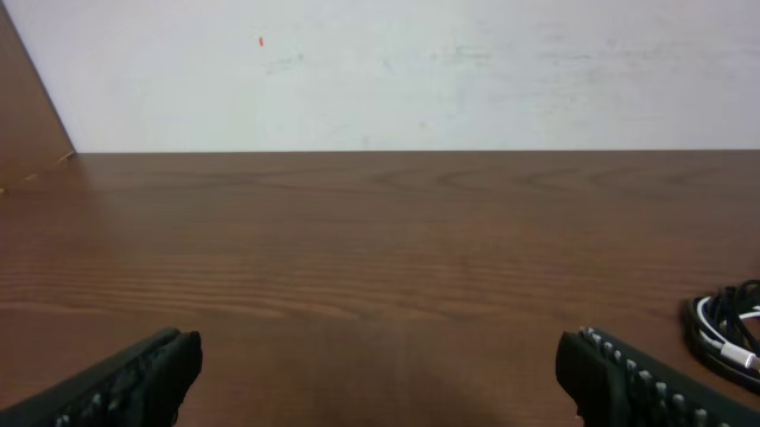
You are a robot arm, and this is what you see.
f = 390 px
<question>How far off is the coil located at (724,326) from the hand's fingertips in cm?</question>
<answer>approximately 32.0 centimetres</answer>
